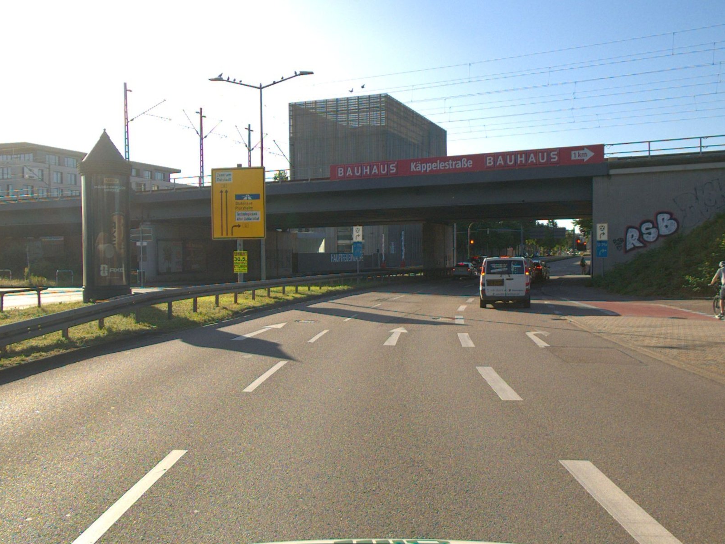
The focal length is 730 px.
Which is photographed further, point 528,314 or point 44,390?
point 528,314

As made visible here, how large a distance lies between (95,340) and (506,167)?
3459 centimetres

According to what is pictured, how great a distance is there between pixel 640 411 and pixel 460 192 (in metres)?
40.3

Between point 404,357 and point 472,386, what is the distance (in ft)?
10.9

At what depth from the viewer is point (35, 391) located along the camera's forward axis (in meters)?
9.11

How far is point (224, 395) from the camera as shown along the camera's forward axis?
9.05 metres

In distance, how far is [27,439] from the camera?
6465 millimetres

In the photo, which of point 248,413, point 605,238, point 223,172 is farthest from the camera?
point 605,238

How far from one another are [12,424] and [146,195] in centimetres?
5450

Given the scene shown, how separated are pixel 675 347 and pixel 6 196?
2526 inches

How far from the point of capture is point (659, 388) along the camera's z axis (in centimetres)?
1008

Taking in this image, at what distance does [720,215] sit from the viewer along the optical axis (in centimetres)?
3919

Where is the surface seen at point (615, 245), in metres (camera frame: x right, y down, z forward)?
(14.41, -1.42, 41.90)

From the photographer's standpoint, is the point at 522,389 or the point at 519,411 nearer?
the point at 519,411

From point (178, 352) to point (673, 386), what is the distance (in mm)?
8355

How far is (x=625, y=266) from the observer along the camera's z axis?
4117 centimetres

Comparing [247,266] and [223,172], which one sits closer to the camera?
[223,172]

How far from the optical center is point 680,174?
132ft

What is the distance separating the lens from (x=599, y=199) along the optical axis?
42211 mm

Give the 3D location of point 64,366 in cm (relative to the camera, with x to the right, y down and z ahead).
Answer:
(-456, 138, 1114)

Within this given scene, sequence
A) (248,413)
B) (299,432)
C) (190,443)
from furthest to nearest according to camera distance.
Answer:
(248,413) > (299,432) > (190,443)

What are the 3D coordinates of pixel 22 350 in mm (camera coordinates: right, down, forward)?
(-5596, 1223, 11973)

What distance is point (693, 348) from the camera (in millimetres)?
14731
